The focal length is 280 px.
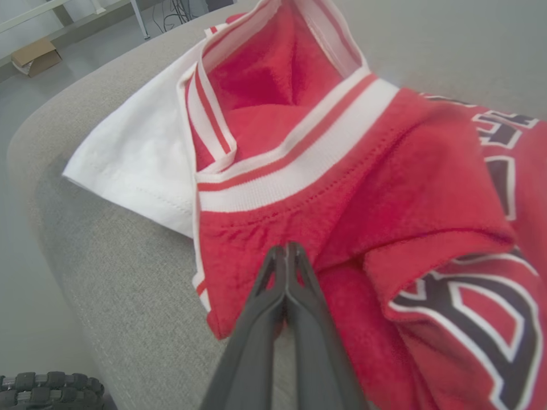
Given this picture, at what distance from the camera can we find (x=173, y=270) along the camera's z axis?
146 millimetres

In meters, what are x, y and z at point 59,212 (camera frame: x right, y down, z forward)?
(-0.163, 0.006, 0.212)

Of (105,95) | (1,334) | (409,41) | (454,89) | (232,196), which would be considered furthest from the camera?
(1,334)

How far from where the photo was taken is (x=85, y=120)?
30.0 cm

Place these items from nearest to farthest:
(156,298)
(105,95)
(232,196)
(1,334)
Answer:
(232,196), (156,298), (105,95), (1,334)

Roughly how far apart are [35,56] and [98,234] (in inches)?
64.34

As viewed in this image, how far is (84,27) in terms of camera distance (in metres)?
1.420

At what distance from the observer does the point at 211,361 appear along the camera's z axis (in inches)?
4.55

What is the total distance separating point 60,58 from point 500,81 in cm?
180.7

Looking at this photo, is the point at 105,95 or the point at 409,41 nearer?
the point at 409,41

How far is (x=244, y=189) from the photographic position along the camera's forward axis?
0.369 feet

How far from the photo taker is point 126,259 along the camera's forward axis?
16.1 centimetres

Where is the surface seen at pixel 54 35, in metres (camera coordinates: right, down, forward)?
(-1.122, -0.868, 1.391)

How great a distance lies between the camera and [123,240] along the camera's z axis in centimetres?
17.0

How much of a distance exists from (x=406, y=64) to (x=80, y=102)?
360mm

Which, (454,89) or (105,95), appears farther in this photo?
(105,95)

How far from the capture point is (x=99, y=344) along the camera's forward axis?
139mm

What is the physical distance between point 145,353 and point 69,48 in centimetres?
188.7

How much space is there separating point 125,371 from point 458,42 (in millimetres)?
335

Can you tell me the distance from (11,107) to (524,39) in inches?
66.09

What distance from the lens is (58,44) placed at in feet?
4.589

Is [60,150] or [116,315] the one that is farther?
[60,150]

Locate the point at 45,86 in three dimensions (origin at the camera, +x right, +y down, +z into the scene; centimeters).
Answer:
(-102.6, -53.3, 123.7)
